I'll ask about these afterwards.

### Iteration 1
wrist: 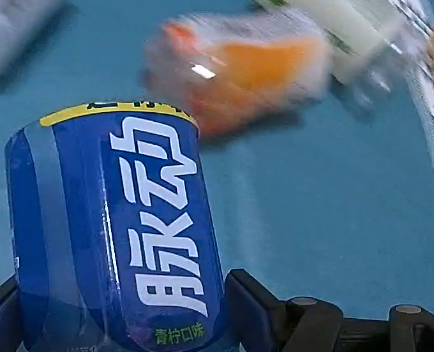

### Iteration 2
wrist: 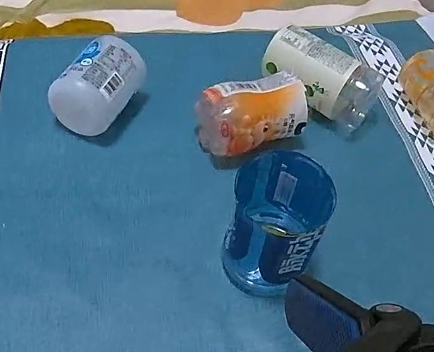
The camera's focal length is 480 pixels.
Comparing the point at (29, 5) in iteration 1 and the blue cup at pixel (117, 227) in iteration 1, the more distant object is the point at (29, 5) in iteration 1.
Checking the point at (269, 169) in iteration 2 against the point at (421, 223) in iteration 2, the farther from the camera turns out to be the point at (421, 223) in iteration 2.
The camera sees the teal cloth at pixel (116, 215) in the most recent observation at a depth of 0.368 metres.
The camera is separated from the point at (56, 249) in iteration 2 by 0.342 metres.
